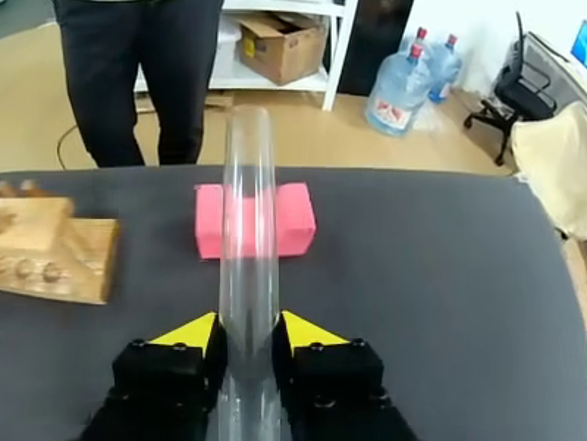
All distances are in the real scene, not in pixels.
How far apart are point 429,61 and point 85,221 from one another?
6.185ft

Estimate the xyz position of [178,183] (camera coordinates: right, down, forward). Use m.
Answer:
(-0.101, -0.033, 0.258)

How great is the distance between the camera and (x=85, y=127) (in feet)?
1.926

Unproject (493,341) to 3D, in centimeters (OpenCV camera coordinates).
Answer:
(18.2, 10.9, 22.0)

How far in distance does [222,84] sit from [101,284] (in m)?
1.368

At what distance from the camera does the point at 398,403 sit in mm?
186

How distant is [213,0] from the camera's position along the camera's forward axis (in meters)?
0.486

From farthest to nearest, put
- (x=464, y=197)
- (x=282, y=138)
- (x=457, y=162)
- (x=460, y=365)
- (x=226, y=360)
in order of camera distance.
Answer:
(x=457, y=162) → (x=282, y=138) → (x=464, y=197) → (x=460, y=365) → (x=226, y=360)

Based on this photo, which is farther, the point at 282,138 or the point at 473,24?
the point at 473,24

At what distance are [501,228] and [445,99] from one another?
6.426 feet

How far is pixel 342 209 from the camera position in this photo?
0.272 metres

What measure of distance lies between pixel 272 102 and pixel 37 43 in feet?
7.876

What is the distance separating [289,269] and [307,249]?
23 millimetres

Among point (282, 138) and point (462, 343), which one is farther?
point (282, 138)

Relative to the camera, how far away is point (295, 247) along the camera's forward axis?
0.751 feet

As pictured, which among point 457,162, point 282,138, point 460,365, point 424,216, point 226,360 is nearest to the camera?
point 226,360

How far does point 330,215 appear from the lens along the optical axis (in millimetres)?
266

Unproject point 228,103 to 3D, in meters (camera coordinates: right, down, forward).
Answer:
(-0.314, -0.575, 1.428)

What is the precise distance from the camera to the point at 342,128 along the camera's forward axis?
58.42 inches

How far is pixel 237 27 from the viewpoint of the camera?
1192 mm

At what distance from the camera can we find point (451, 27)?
1.575m

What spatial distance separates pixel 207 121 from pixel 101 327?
135.4 cm

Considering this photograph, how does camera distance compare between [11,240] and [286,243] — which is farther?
[286,243]
